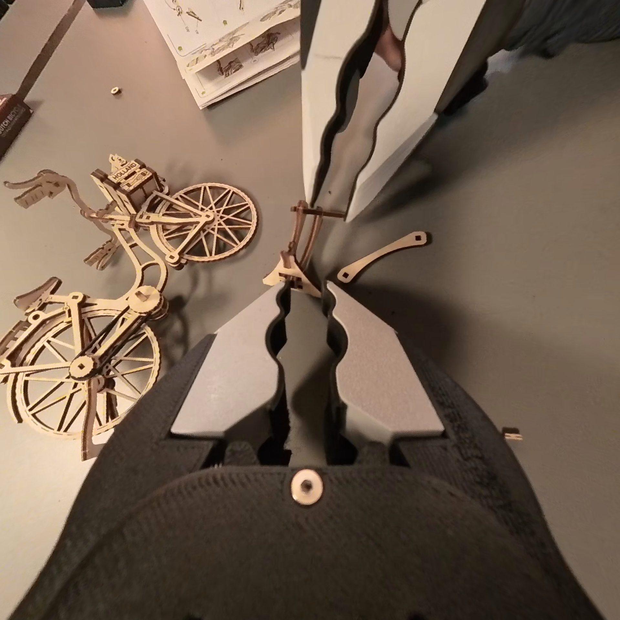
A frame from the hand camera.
Q: Checking: how far is the dark box at (x=13, y=124) from my camera right now?
A. 5.8 in
B. 11.1 in
C. 3.0 in
D. 21.3 in
A: B
Q: Checking: how far is the point at (x=611, y=437) from my camera right now?
A. 8.9 in
B. 2.1 in
C. 4.3 in
D. 1.0 in
A: C
Q: Checking: how far is the loose curved wooden strip at (x=382, y=255) from my camera right now?
A. 12.8 in
B. 6.1 in
A: B
Q: Checking: how far is the mostly built wooden bicycle at (x=147, y=302) from my camera right now?
A. 9.5 in
B. 3.4 in
C. 5.7 in
A: C
Q: Checking: how far is the grey table at (x=503, y=318) from my camera right now?
A. 2.8 in
B. 5.2 in
C. 1.5 in
A: B
Q: Checking: how far is the point at (x=538, y=295) from my camera right now?
A. 10.7 in
B. 5.2 in
A: B
Q: How far off is the point at (x=542, y=321) from whoever took this picture?
A. 21.0 in
B. 10.3 in
C. 5.1 in
D. 42.7 in
A: C
Q: Depth estimate for the point at (x=491, y=108), please.
A. 6.8 in
B. 0.8 in
C. 1.6 in
D. 3.3 in
A: A
